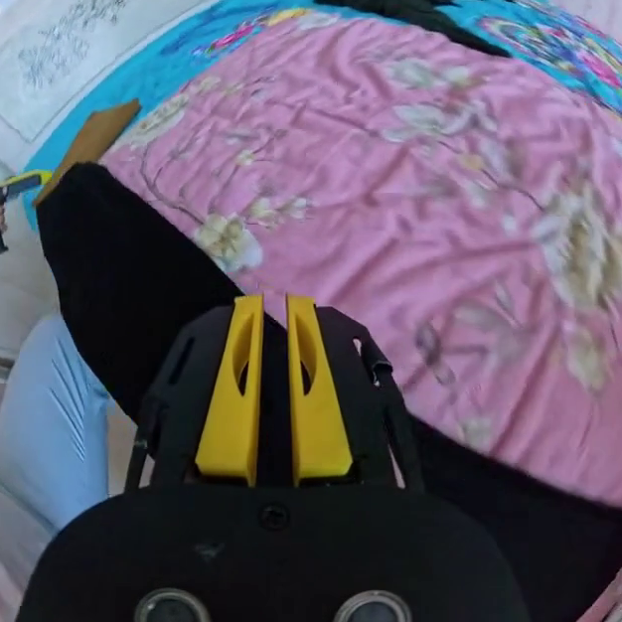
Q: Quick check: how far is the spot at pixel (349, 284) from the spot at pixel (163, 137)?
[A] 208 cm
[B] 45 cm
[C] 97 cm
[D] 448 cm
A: [B] 45 cm
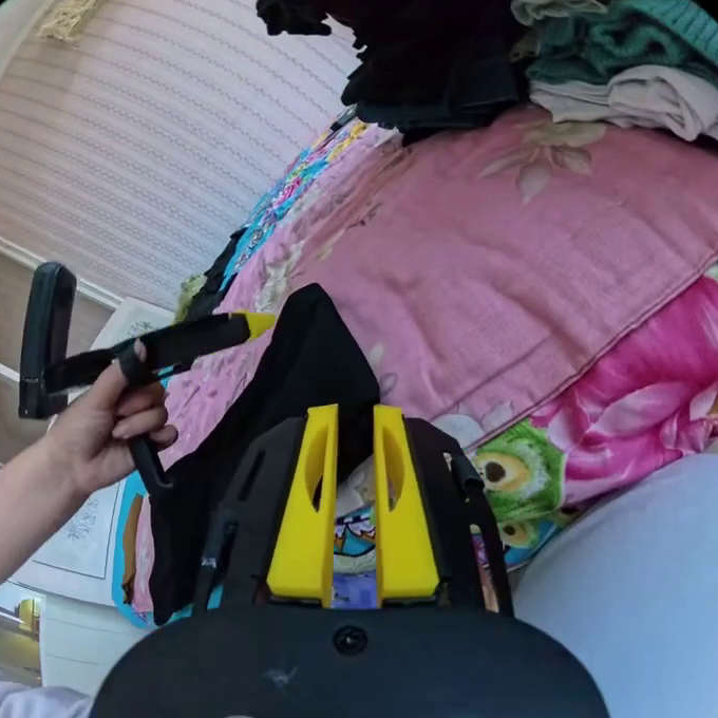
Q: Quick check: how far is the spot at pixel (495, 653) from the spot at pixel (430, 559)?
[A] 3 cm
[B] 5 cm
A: [A] 3 cm
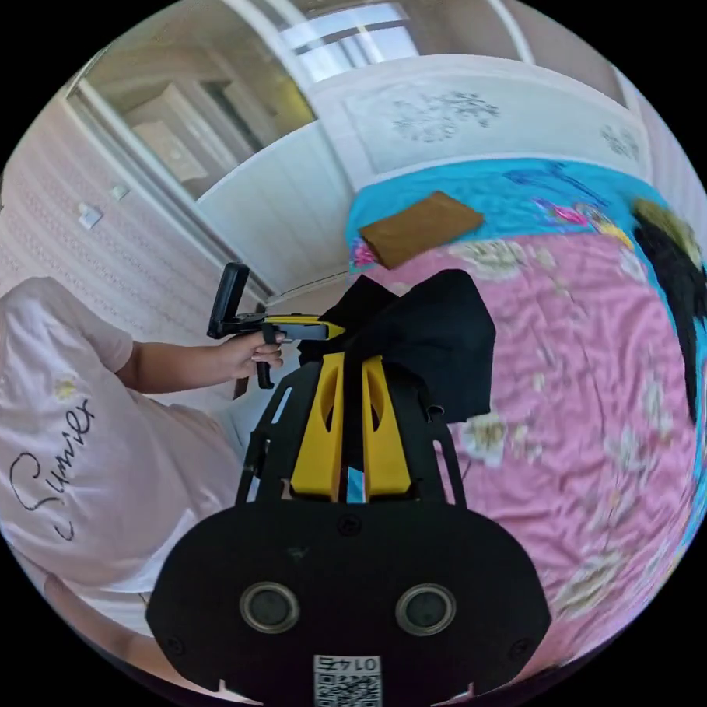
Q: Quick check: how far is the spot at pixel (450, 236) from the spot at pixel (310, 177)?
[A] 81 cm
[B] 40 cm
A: [A] 81 cm
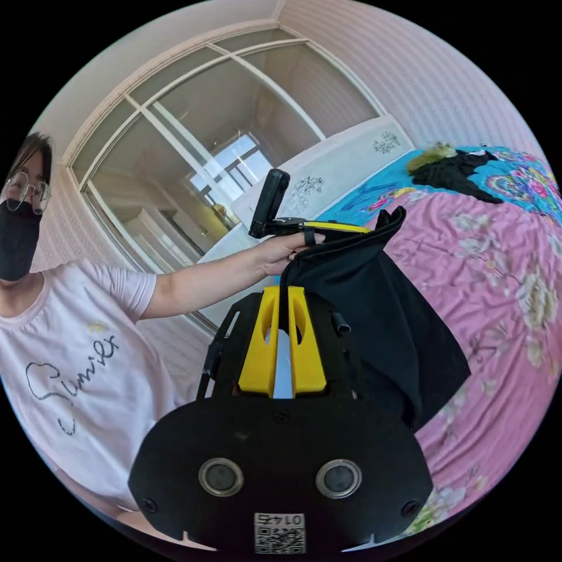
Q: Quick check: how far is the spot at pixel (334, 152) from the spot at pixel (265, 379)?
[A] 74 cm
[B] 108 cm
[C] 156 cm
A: [C] 156 cm
